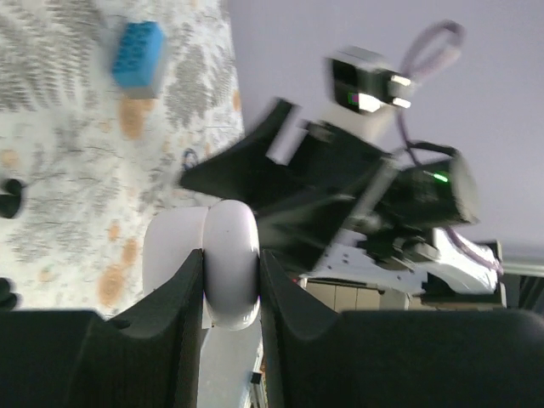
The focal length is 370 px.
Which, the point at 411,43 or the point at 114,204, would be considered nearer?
the point at 114,204

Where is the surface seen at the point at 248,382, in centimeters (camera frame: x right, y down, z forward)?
(-6.0, 45.3, 91.4)

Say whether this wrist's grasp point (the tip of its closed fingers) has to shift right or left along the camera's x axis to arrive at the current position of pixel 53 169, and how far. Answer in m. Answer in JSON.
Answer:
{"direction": "left", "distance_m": 0.153}

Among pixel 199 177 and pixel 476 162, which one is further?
pixel 476 162

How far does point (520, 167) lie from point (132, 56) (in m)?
0.785

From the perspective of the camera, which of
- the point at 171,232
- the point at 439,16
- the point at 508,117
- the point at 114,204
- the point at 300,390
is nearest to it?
the point at 300,390

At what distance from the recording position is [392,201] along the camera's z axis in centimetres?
32.9

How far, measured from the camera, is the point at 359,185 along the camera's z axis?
9.96 inches

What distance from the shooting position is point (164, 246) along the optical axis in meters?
0.147

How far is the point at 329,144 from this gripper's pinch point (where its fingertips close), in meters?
0.174

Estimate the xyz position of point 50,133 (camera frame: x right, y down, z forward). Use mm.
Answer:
(-169, -54, 264)

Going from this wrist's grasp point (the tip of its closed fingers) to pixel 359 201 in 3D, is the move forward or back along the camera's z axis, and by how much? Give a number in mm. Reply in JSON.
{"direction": "forward", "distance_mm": 108}

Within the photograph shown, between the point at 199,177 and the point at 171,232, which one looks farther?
the point at 199,177

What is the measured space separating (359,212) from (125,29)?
285mm

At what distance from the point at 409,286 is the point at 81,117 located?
1.665 ft

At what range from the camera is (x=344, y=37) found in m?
0.691

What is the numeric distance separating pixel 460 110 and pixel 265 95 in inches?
15.09

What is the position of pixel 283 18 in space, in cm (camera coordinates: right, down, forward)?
(2.0, -34.6, 68.6)

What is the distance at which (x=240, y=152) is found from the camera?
0.305 metres

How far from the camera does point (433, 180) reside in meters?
0.306

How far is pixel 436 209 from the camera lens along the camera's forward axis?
12.14 inches

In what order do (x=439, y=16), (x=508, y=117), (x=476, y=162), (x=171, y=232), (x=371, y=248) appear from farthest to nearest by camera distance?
(x=476, y=162)
(x=508, y=117)
(x=439, y=16)
(x=371, y=248)
(x=171, y=232)

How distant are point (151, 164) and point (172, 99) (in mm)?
97

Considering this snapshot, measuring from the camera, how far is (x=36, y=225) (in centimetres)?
25.4

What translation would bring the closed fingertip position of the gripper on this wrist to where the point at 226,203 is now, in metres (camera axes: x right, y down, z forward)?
(-0.003, -0.020, 0.002)

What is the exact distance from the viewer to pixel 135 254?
0.388m

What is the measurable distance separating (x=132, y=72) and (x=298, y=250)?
222 millimetres
